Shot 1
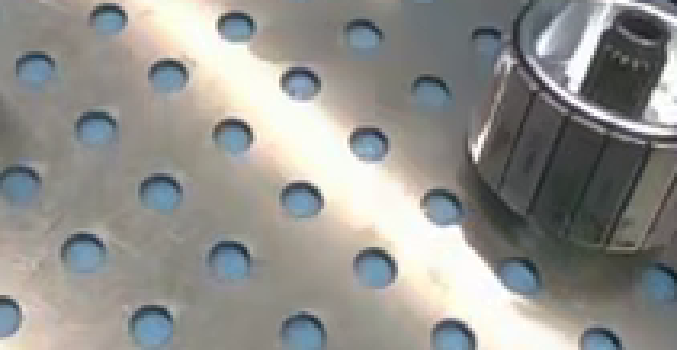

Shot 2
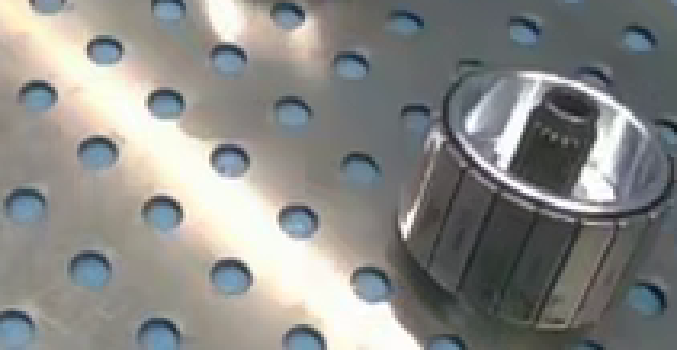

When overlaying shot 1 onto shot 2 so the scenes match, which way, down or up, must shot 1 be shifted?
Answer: down
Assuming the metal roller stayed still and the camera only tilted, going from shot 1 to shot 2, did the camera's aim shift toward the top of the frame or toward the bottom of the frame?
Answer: toward the top of the frame
